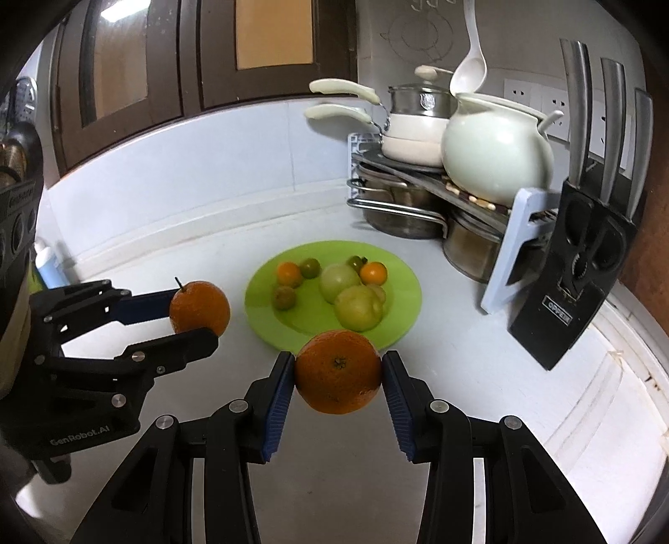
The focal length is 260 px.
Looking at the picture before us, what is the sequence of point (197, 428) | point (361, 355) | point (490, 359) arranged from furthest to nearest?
point (490, 359) > point (361, 355) > point (197, 428)

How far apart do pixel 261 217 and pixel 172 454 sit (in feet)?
1.71

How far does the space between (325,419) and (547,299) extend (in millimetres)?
262

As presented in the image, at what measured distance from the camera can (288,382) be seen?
0.10m

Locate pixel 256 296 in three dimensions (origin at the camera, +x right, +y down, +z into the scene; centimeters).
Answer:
(-10.4, 1.1, 31.1)

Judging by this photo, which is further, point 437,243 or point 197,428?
point 437,243

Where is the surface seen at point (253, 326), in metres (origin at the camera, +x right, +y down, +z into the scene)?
(-0.094, 0.042, 0.268)

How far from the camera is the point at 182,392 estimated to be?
21.8cm

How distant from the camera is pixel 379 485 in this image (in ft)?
0.52

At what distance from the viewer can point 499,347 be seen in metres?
0.26

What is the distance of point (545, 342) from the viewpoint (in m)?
0.22

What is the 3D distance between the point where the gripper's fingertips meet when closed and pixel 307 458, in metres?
0.12

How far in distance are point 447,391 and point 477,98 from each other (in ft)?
1.01

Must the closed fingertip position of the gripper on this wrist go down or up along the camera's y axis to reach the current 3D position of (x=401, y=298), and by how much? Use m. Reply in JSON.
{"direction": "up", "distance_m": 0.024}

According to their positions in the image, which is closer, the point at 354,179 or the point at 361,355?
the point at 361,355

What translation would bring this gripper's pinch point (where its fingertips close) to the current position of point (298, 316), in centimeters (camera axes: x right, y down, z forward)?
(-4.9, -0.3, 17.1)

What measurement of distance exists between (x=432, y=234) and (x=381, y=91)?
0.34m

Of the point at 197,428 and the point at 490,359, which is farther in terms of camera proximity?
the point at 490,359

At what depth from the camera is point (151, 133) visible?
0.33m

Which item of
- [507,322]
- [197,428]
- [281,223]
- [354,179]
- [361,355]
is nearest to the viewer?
[197,428]

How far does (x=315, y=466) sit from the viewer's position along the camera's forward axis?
172 mm

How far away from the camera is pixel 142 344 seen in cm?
9.7

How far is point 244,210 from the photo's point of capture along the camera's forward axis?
1.619ft

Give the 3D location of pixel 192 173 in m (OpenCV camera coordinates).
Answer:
(-0.290, -0.226, 0.412)

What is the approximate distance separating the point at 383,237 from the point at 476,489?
411mm

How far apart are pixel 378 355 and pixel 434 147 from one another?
0.36 meters

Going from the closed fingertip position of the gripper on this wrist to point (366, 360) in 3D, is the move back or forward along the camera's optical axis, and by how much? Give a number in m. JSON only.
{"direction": "back", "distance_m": 0.022}
